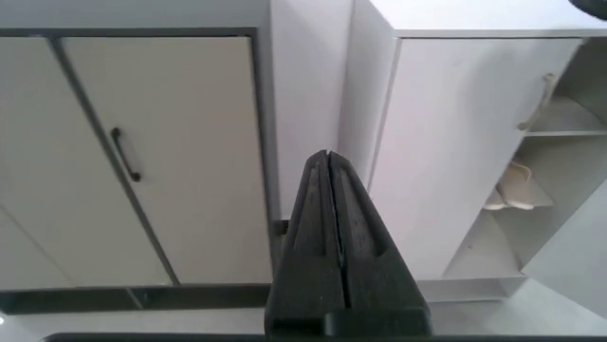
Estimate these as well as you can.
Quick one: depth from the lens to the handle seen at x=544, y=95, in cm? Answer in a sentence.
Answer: The z-distance from the camera to the handle seen at x=544, y=95 is 45.0 centimetres.
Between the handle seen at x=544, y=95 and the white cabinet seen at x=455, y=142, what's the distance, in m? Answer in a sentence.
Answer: The Euclidean distance from the handle seen at x=544, y=95 to the white cabinet seen at x=455, y=142 measures 0.137 metres.
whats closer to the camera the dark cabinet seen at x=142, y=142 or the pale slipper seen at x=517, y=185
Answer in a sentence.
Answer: Of the pale slipper seen at x=517, y=185 and the dark cabinet seen at x=142, y=142, the one nearer the lens is the dark cabinet.
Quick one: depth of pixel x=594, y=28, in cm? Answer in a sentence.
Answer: Looking through the camera, pixel x=594, y=28 is about 39.2 centimetres away.
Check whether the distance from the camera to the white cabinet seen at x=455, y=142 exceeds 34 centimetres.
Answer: Yes.
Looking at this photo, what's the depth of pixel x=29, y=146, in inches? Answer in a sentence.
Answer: From the viewpoint of this photo, pixel x=29, y=146 is 18.6 inches away.
